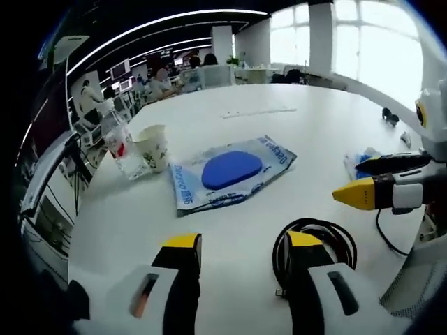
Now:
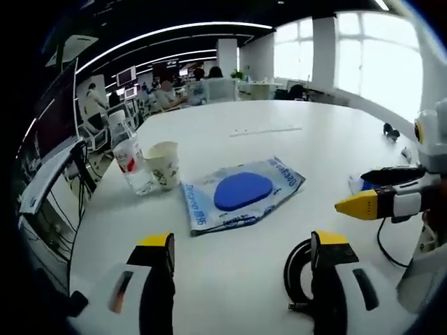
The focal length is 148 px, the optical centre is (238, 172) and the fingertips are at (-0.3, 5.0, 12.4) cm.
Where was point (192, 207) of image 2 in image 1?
[179, 187]
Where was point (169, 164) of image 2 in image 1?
[157, 145]
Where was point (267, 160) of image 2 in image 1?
[258, 139]
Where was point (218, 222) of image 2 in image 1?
[204, 201]
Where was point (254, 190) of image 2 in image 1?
[243, 168]
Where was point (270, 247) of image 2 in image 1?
[258, 226]
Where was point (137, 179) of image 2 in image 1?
[128, 164]
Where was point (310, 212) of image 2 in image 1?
[302, 190]
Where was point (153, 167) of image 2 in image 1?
[142, 150]
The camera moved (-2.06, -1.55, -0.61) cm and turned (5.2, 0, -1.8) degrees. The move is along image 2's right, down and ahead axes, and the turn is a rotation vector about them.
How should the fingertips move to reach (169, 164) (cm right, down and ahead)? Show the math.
In image 1: (157, 145)
Lens distortion: too large to triangulate
Estimated depth ≈ 25.0 cm
Right of the camera ≈ -12.6 cm
Down from the camera ≈ -1.5 cm
From the fingertips = (right, down, depth) - fingertips = (-12.6, -1.5, 25.0) - (-0.3, 5.0, 12.4) = (-12.3, -6.5, 12.6) cm
Between the fingers? no
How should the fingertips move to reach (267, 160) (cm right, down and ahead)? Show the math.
In image 1: (258, 139)
Lens distortion: small
Corrected for the turn = (258, 139) rotated by (-5.2, 0, 1.8) degrees = (258, 153)
Shift in x = 258 - 267 = -9 px, too small to triangulate
Estimated depth ≈ 32.4 cm
Right of the camera ≈ 6.6 cm
Down from the camera ≈ -2.6 cm
From the fingertips = (right, down, depth) - fingertips = (6.6, -2.6, 32.4) - (-0.3, 5.0, 12.4) = (6.9, -7.6, 20.0) cm
Between the fingers? no
